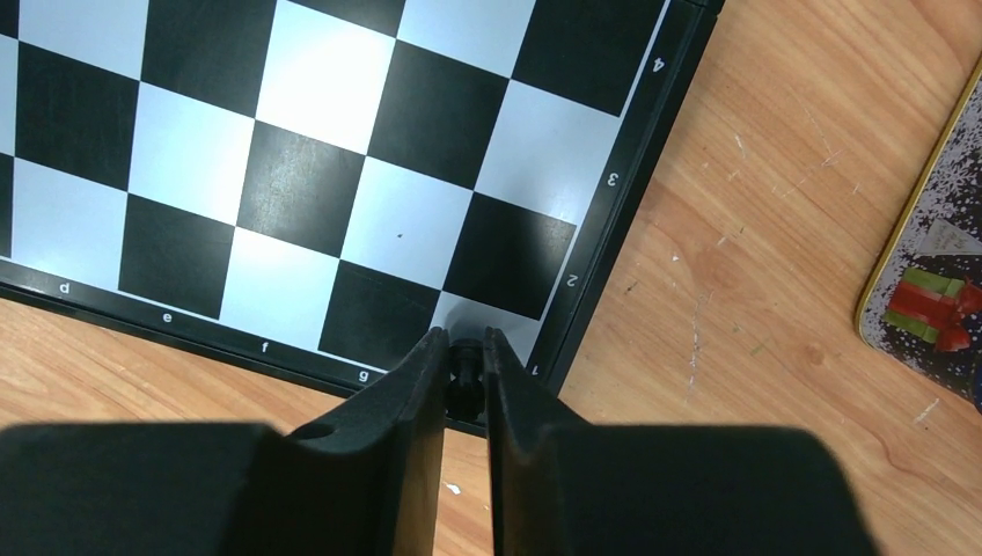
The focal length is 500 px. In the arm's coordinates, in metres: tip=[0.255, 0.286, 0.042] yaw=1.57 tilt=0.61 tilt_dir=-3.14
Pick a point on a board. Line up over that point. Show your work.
Board: at (315, 176)
Where the gripper would land: (466, 340)
Gap right in the image ≈ -0.042 m
Gap up in the image ≈ 0.048 m
Image right, in the arm's axes = (cos(yaw), sin(yaw)) = (cos(1.57), sin(1.57)) = (0.001, 1.000)
Image up, in the arm's axes = (-sin(yaw), cos(yaw)) = (-1.000, 0.001)
Move = gap right × image right + gap up × image up = -0.042 × (0.001, 1.000) + 0.048 × (-1.000, 0.001) = (-0.048, -0.042) m
New position = tip + move = (0.255, 0.286) + (-0.048, -0.042) = (0.207, 0.244) m
Length of the move = √((-0.048)² + (-0.042)²) = 0.064 m
Lined up to begin with (within 0.02 m)? 0.064 ≥ 0.02, so no
